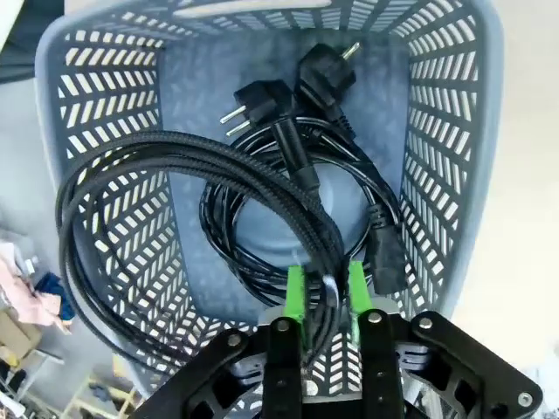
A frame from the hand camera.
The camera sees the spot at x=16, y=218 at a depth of 162.1 centimetres.
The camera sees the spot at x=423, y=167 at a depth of 18.9 centimetres.
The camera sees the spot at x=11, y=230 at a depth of 167.7 centimetres.
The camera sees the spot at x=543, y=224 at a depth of 23.7 centimetres.
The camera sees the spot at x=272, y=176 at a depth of 13.1 centimetres.
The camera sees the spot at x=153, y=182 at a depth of 25.1 centimetres.
